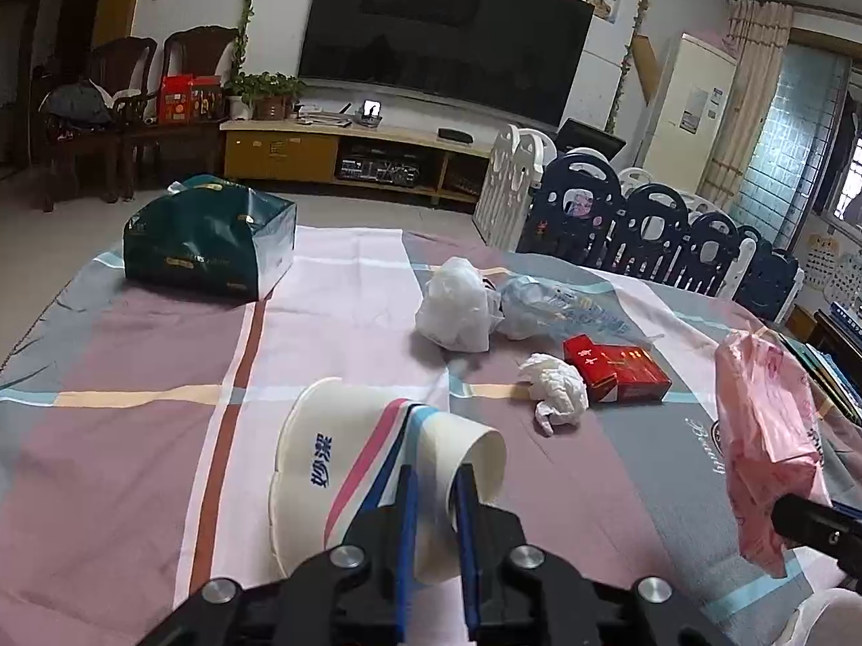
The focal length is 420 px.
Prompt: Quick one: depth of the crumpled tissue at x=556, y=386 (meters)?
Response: 0.284 meters

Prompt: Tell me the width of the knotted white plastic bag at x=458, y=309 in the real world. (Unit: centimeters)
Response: 6.3 centimeters

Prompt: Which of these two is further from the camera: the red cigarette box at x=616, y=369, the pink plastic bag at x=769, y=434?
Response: the red cigarette box

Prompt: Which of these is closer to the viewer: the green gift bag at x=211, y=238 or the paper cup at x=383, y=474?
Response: the paper cup

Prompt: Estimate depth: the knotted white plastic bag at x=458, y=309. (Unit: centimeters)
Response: 30.4 centimeters

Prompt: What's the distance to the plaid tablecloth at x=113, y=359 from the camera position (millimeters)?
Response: 242 millimeters

